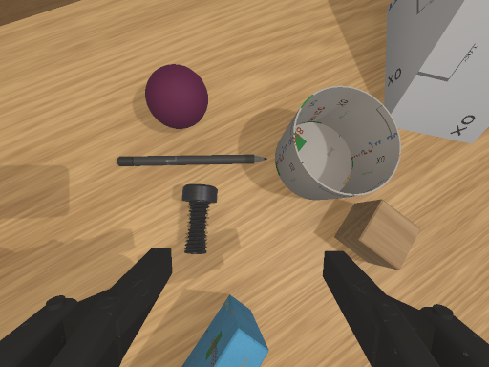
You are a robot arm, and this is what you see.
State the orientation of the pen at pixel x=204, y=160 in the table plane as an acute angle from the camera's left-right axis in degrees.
3

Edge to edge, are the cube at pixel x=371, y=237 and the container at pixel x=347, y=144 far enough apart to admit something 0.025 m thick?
no

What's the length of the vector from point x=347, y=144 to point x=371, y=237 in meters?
0.083

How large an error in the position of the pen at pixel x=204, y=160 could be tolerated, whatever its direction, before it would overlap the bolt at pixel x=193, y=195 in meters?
0.018

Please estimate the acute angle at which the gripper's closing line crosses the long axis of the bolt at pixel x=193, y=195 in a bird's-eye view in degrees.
88

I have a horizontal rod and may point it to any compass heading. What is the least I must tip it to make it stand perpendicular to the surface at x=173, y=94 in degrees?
66

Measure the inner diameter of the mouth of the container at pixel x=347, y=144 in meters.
0.071

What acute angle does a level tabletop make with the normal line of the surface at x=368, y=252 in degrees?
1

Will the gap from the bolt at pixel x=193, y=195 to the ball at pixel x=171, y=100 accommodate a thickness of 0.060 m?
no

